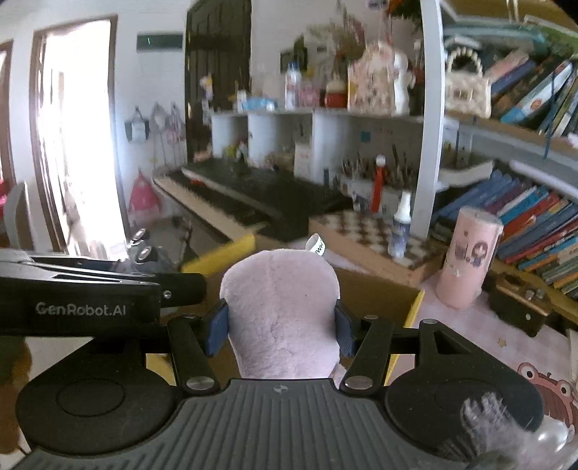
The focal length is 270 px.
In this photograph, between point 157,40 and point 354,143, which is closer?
point 354,143

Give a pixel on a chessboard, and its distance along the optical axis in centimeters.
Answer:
(376,231), 56.6 centimeters

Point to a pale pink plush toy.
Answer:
[282, 311]

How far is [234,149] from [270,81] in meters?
0.412

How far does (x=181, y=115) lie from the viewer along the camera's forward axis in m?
2.256

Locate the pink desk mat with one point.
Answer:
(481, 340)

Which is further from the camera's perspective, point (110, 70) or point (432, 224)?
point (110, 70)

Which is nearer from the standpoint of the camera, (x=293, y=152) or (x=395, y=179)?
(x=395, y=179)

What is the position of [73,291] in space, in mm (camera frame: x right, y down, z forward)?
(-72, 18, 73)

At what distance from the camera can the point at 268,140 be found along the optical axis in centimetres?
116.6

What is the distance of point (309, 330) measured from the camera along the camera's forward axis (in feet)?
0.375

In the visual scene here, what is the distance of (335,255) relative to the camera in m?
0.566

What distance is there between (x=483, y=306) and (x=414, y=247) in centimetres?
19.1

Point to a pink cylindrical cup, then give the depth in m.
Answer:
(468, 257), 0.356 m

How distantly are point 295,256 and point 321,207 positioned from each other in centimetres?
57.0

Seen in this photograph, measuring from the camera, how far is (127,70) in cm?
177.8

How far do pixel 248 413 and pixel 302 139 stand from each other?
1.253m

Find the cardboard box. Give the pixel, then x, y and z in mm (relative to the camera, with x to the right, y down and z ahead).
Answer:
(376, 293), at (106, 58, 280)

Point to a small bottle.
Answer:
[401,228]

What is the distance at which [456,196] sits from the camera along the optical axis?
0.532 metres

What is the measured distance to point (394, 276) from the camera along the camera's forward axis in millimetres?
456

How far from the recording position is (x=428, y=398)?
0.046 m

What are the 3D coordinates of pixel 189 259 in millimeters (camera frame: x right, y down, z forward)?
(-470, 99, 1350)
